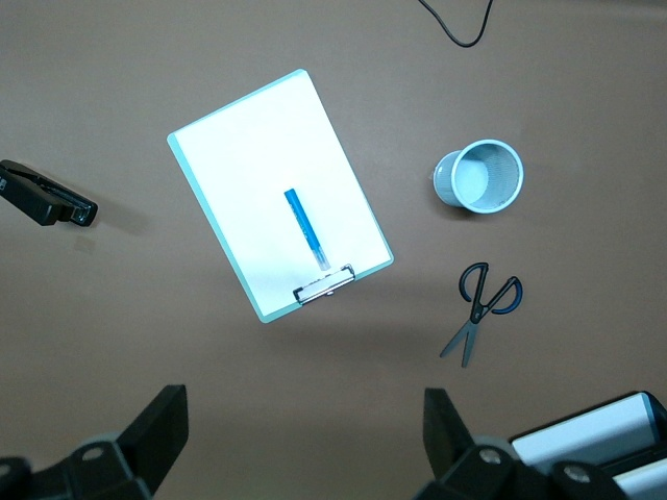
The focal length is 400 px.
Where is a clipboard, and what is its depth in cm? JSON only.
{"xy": [249, 155], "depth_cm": 58.2}
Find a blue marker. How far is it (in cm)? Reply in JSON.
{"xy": [303, 228], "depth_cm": 58.3}
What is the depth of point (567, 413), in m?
0.630
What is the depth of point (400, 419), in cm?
63.0
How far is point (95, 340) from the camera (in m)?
0.612
